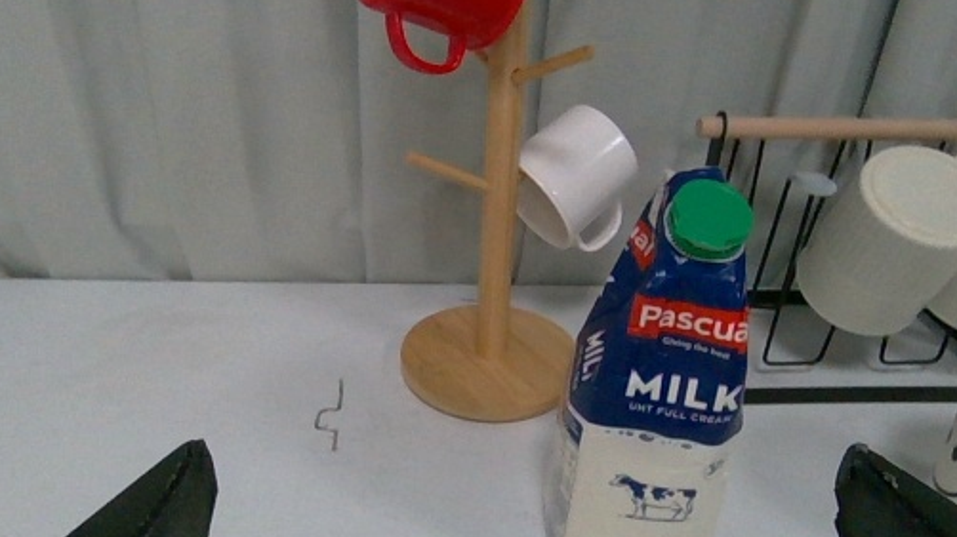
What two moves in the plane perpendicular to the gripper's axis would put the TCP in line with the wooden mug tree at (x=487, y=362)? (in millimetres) Right: 23 mm, then down: 238 mm.
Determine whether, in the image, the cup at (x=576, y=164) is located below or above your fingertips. Above.
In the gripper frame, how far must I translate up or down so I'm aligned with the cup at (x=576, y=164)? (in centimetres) Down: 9.8 cm.
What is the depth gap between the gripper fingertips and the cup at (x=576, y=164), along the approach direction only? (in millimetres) ~366 mm.
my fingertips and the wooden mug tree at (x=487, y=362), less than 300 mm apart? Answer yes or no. No.
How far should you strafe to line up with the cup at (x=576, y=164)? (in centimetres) Right: 7.4 cm.
